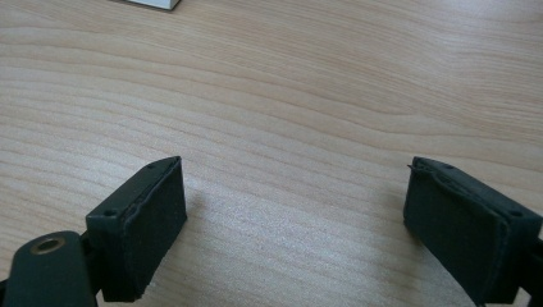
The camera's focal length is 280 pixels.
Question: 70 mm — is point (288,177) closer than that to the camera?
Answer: No.

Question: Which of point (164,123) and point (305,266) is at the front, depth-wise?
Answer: Looks like point (305,266).

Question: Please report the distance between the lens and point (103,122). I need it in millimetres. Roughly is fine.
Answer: Looks like 123 mm.

